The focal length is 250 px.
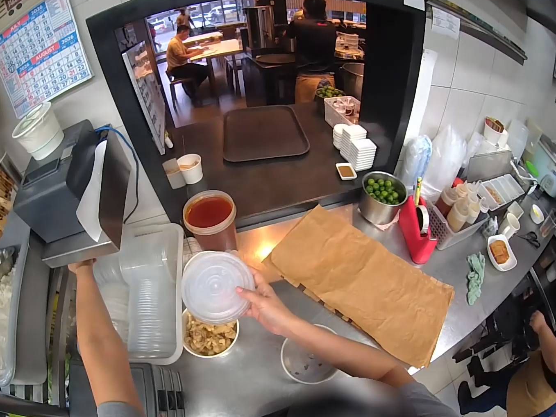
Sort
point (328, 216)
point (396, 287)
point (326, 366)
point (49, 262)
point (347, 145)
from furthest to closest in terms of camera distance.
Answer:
point (347, 145), point (328, 216), point (396, 287), point (326, 366), point (49, 262)

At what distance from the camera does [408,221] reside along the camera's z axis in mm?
754

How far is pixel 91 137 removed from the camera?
39.5 cm

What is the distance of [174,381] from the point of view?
45.5 centimetres

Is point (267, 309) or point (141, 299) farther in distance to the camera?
point (141, 299)

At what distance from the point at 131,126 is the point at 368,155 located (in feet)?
2.50

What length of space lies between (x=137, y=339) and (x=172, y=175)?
1.843 feet

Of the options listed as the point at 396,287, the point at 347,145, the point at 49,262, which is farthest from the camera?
the point at 347,145

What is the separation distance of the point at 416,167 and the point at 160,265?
0.83 metres

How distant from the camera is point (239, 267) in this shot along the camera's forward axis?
470 millimetres

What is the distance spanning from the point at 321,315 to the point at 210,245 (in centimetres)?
35.0

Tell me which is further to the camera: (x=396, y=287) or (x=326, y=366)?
(x=396, y=287)

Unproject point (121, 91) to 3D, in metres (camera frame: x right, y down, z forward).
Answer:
(-0.299, -0.241, 0.390)

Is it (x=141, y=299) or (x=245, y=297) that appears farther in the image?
(x=141, y=299)

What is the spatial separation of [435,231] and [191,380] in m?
0.86

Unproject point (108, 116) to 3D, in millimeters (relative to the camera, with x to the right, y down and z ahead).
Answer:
(-354, -207, 424)

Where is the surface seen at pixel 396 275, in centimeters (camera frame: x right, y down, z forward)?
(35.8, 19.0, 67.0)

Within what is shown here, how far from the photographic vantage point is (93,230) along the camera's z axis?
33.6cm

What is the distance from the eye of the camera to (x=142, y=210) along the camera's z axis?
0.61m

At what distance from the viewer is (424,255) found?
68.2 centimetres

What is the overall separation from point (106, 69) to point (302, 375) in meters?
0.74

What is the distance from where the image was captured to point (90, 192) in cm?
32.9

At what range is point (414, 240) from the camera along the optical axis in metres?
0.71
